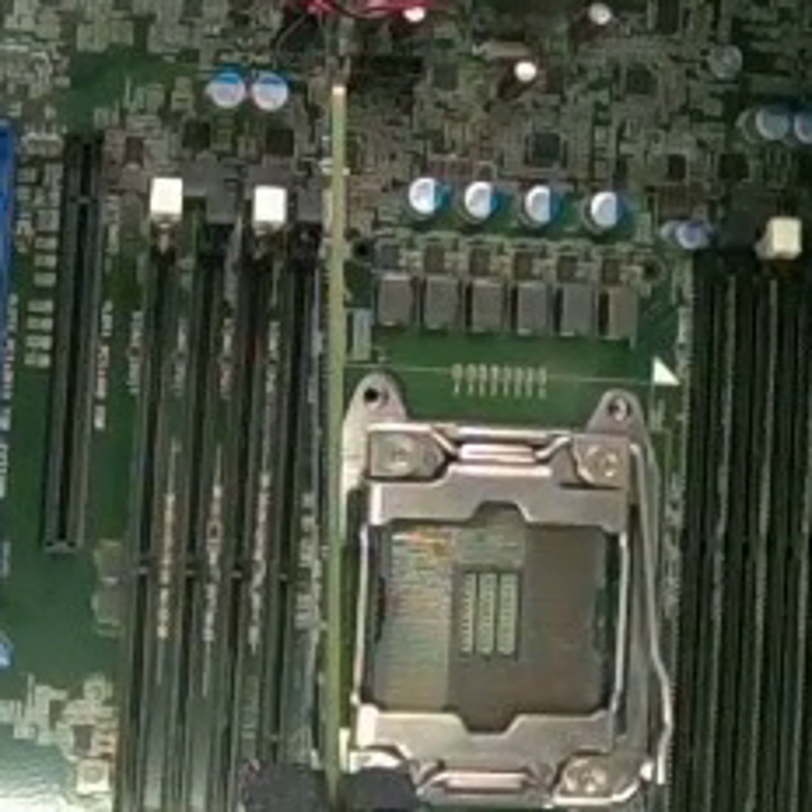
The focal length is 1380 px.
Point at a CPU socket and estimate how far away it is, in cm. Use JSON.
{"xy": [502, 603], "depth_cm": 30.8}
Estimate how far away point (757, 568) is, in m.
0.31
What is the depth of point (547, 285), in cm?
31.3
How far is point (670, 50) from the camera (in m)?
0.32
